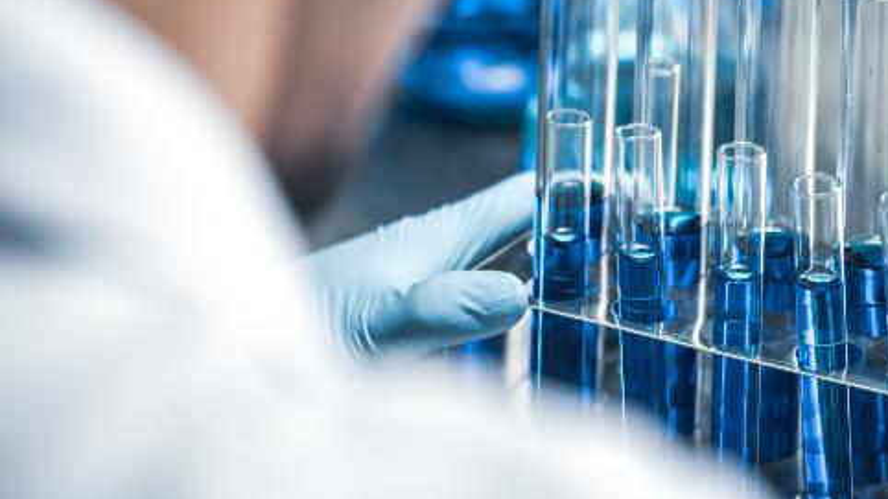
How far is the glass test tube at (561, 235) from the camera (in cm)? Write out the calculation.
Endpoints: (565, 108), (565, 388)
Real size ~ 7.4 cm
Size in pixels = 388 - 108 = 280 px
Focal length ~ 3380 px
Distance from the camera = focal length * real size / size in pixels = 3380 * 7.4 / 280 = 89.3 cm
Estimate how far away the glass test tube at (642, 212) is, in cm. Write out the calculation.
Endpoints: (640, 123), (638, 326)
Real size ~ 5.3 cm
Size in pixels = sqrt((640 - 638)**2 + (326 - 123)**2) = 203 px
Distance from the camera = focal length * real size / size in pixels = 3380 * 5.3 / 203 = 88.2 cm
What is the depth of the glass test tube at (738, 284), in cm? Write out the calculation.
Endpoints: (740, 141), (733, 455)
Real size ~ 8.1 cm
Size in pixels = sqrt((740 - 733)**2 + (455 - 141)**2) = 314 px
Distance from the camera = focal length * real size / size in pixels = 3380 * 8.1 / 314 = 87.2 cm
